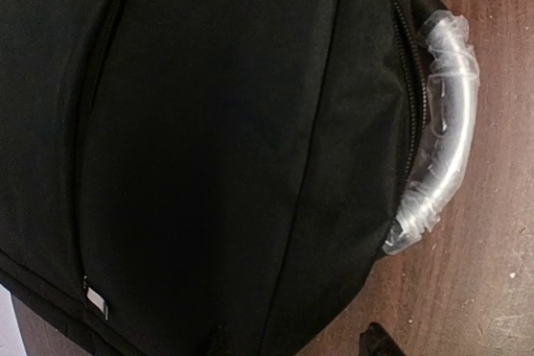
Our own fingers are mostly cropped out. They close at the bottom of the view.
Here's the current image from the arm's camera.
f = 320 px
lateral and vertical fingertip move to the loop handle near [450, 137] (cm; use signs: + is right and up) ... [6, 5]
